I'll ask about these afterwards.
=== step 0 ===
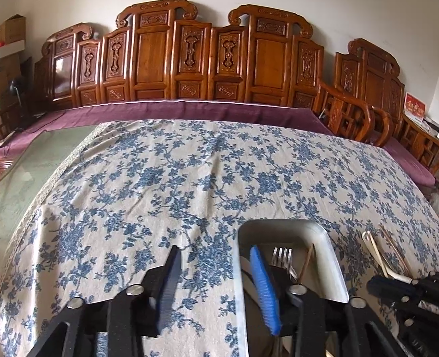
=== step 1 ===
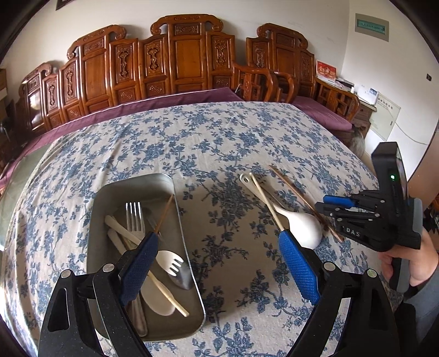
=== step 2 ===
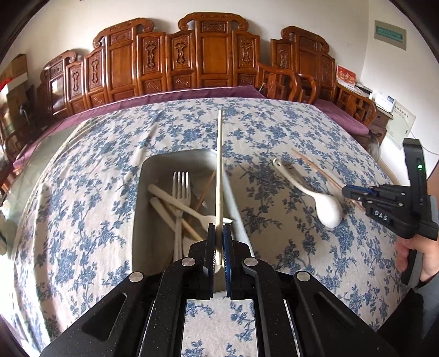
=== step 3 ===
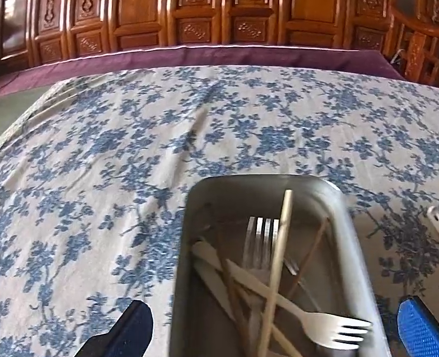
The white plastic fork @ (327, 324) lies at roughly 18.0 centimeters from the camera.
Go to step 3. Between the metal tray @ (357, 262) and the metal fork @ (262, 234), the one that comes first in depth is the metal tray.
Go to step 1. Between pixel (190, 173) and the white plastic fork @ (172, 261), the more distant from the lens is pixel (190, 173).
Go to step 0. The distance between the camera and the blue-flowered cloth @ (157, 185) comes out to 37.0 centimeters.
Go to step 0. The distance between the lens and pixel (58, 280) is 19.8 centimeters.
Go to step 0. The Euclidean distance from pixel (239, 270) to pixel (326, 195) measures 28.1 centimeters.
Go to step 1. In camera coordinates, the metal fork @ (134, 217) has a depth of 20.8 centimeters.
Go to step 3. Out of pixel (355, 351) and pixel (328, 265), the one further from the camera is pixel (328, 265).
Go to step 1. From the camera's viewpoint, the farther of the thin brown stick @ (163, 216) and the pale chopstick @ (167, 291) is the thin brown stick.
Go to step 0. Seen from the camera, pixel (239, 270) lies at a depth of 19.5 centimeters.
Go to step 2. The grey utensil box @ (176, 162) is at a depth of 27.2 centimeters.
